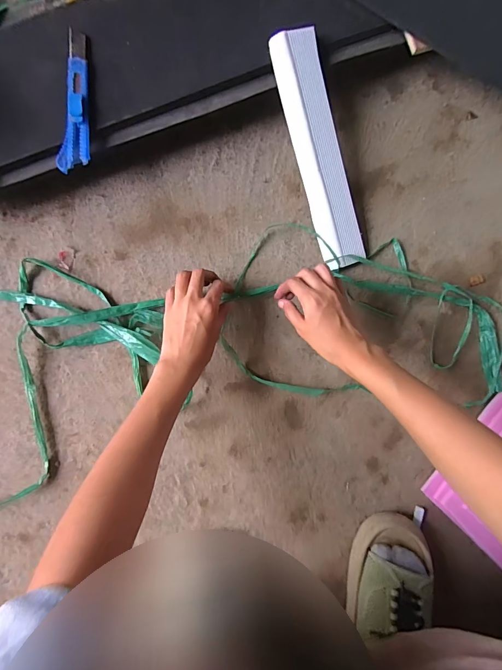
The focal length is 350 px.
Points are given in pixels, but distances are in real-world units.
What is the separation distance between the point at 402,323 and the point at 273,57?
1.259 ft

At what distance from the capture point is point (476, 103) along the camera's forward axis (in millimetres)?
538

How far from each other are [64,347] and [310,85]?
45.3cm

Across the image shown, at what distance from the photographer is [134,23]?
42.5 cm

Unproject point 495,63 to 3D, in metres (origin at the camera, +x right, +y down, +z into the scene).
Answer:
(0.358, -0.397, 0.517)

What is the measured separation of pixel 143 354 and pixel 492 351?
0.491m

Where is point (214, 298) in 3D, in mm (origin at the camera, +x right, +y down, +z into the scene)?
(-42, -43, 411)

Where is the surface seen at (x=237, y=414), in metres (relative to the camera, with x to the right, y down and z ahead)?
(-0.018, 0.108, 0.481)

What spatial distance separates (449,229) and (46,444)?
24.81 inches

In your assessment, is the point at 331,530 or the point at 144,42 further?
the point at 331,530

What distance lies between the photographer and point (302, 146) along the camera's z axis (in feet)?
1.495

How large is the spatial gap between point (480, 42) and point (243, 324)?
0.538 meters

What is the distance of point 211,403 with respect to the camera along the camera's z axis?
477 mm

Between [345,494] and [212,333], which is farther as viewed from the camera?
[345,494]

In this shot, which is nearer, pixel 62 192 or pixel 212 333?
pixel 212 333

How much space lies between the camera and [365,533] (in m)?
0.475

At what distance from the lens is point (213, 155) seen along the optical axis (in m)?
0.489

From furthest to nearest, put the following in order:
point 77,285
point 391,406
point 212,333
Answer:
point 77,285 → point 212,333 → point 391,406

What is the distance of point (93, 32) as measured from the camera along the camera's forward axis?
41.5cm

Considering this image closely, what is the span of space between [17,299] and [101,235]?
0.132 m

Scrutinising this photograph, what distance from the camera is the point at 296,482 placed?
19.28 inches

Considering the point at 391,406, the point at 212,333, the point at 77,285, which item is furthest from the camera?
the point at 77,285

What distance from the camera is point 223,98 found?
1.446 feet
